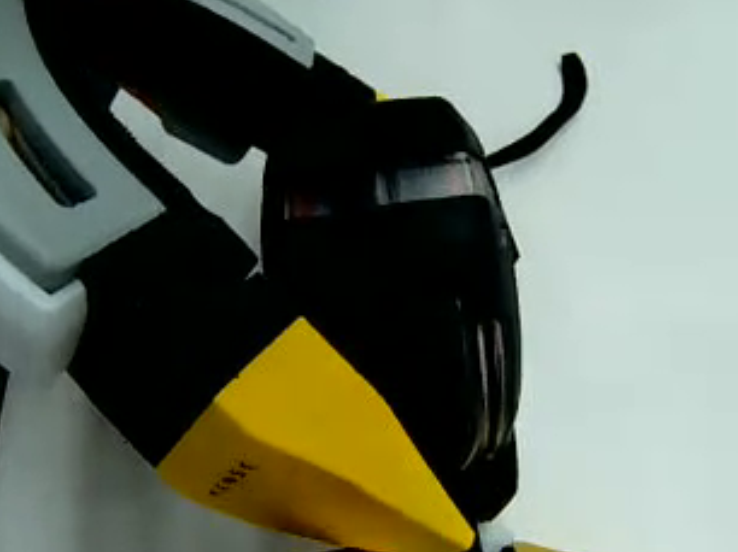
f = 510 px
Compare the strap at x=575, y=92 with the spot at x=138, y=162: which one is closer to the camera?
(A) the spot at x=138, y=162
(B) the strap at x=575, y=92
(A) the spot at x=138, y=162
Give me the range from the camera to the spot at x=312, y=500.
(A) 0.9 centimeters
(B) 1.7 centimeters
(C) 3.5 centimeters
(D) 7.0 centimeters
(D) 7.0 centimeters
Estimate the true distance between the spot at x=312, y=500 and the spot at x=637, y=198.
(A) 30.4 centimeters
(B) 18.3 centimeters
(B) 18.3 centimeters
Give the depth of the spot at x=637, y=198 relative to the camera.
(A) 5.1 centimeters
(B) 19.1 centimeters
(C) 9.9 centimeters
(B) 19.1 centimeters
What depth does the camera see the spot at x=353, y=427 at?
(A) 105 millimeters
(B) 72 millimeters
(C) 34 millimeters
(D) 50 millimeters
(B) 72 millimeters
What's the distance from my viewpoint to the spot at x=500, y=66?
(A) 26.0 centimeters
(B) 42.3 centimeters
(A) 26.0 centimeters
